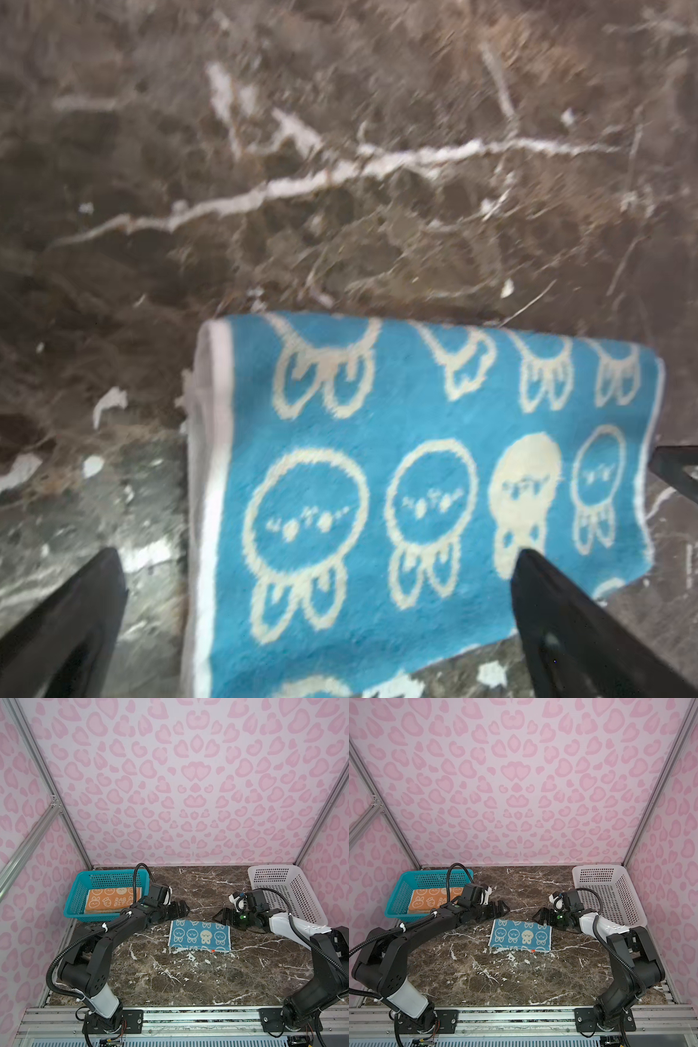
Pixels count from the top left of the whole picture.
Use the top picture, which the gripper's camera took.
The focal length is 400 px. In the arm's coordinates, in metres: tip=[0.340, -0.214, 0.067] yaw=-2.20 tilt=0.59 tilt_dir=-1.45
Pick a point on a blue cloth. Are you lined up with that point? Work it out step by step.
Blue cloth: pixel (427, 500)
Spot straight below the gripper: (252, 499)
Gap right in the picture ~ 0.077 m
Gap up in the picture ~ -0.017 m
Picture right, in the arm's axes = (cos(yaw), sin(yaw)) = (cos(-2.20), sin(-2.20)) = (-0.589, -0.808)
Picture up, in the arm's axes = (-sin(yaw), cos(yaw)) = (0.808, -0.589)
Move = gap right * picture right + gap up * picture up = 0.077 * (-0.589, -0.808) + (-0.017) * (0.808, -0.589) = (-0.059, -0.052) m
Target = tip + move = (0.340, -0.214) + (-0.059, -0.052) = (0.281, -0.266) m
Length of the move = sqrt((-0.059)**2 + (-0.052)**2) = 0.079 m
Lined up (within 0.02 m)? 0.079 >= 0.02, so no
